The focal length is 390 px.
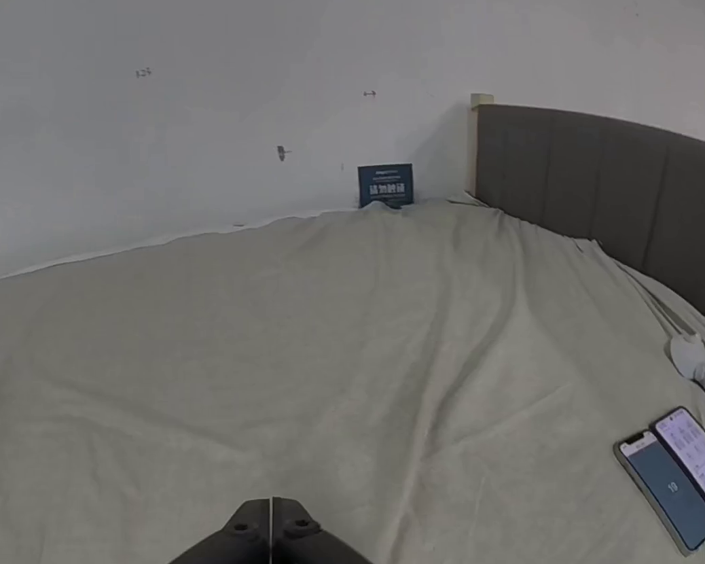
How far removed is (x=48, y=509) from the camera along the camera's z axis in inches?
8.77

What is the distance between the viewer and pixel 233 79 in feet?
3.03

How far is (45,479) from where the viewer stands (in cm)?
24.9

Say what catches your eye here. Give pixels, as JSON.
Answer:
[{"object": "headboard", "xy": [688, 234]}]

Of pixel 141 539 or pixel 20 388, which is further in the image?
pixel 20 388

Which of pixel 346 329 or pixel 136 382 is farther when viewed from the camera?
pixel 346 329

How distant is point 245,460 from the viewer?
1.009ft

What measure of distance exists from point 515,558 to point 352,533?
5.19 inches

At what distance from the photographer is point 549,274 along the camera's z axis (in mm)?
639

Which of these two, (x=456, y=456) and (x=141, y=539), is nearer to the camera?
(x=141, y=539)

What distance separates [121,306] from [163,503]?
1.357ft

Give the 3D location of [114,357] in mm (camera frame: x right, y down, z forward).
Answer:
(-310, 94, 432)

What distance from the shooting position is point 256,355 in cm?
44.8

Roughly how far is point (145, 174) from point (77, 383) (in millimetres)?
736

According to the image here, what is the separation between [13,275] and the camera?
29.78 inches

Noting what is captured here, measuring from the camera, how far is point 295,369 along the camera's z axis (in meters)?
0.43

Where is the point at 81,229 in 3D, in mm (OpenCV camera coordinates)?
(-762, -180, 919)

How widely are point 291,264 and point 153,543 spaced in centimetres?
53.4
